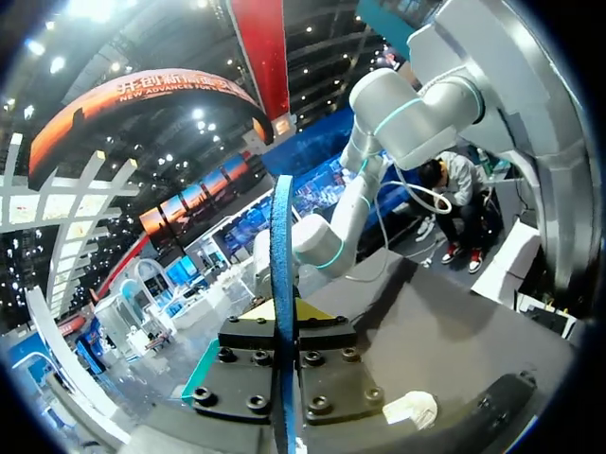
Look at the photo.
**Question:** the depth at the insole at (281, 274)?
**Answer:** 8.2 cm

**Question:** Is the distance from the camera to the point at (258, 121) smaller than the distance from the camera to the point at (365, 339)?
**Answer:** no

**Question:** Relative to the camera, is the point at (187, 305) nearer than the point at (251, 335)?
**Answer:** no

